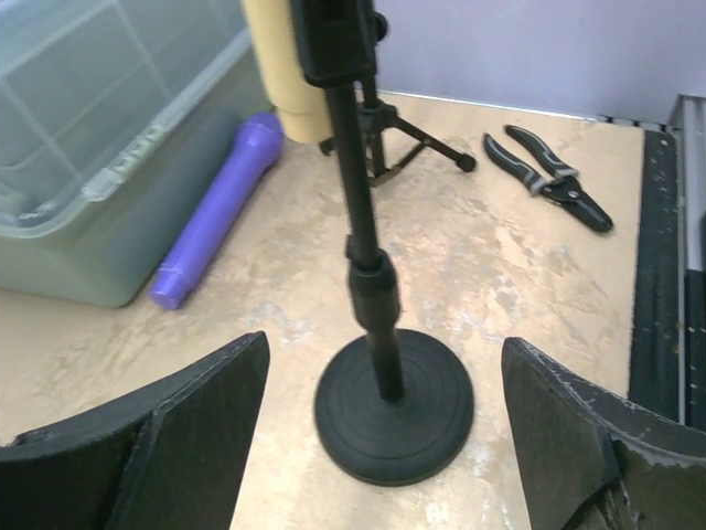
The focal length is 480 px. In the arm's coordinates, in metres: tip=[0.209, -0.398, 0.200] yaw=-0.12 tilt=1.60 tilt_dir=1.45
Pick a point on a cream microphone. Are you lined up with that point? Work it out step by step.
Cream microphone: at (296, 98)
Where the gripper would land if lowered straight down: (424, 521)
Error right in the image: about -0.037 m
Error up in the image: about 0.103 m
Image right, in the arm's axes = (cos(yaw), sin(yaw)) = (cos(-0.12), sin(-0.12)) = (0.993, -0.120)
Image up, in the arm's axes = (-sin(yaw), cos(yaw)) = (0.120, 0.993)
Move = error right * image right + error up * image up = -0.037 * (0.993, -0.120) + 0.103 * (0.120, 0.993) = (-0.024, 0.107) m
Target = tip + move = (0.209, -0.398) + (-0.024, 0.107) = (0.185, -0.291) m
Length of the move = sqrt((-0.024)^2 + 0.107^2) = 0.110 m
Lined up (within 0.02 m)? 0.110 >= 0.02, so no
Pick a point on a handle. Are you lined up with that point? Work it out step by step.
Handle: at (503, 159)
Where the gripper would land if lowered straight down: (424, 521)
Error right in the image: about 0.088 m
Error up in the image: about 0.328 m
Image right, in the arm's axes = (cos(yaw), sin(yaw)) = (cos(-0.12), sin(-0.12)) = (0.993, -0.120)
Image up, in the arm's axes = (-sin(yaw), cos(yaw)) = (0.120, 0.993)
Move = error right * image right + error up * image up = 0.088 * (0.993, -0.120) + 0.328 * (0.120, 0.993) = (0.127, 0.315) m
Target = tip + move = (0.209, -0.398) + (0.127, 0.315) = (0.336, -0.083) m
Length of the move = sqrt(0.127^2 + 0.315^2) = 0.340 m
Lined up (within 0.02 m)? 0.340 >= 0.02, so no
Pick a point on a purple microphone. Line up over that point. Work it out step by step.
Purple microphone: at (259, 137)
Where the gripper would land if lowered straight down: (424, 521)
Error right in the image: about -0.156 m
Error up in the image: about 0.340 m
Image right, in the arm's axes = (cos(yaw), sin(yaw)) = (cos(-0.12), sin(-0.12)) = (0.993, -0.120)
Image up, in the arm's axes = (-sin(yaw), cos(yaw)) = (0.120, 0.993)
Move = error right * image right + error up * image up = -0.156 * (0.993, -0.120) + 0.340 * (0.120, 0.993) = (-0.114, 0.356) m
Target = tip + move = (0.209, -0.398) + (-0.114, 0.356) = (0.095, -0.042) m
Length of the move = sqrt((-0.114)^2 + 0.356^2) = 0.374 m
Lined up before moving (within 0.02 m)? 0.374 >= 0.02, so no
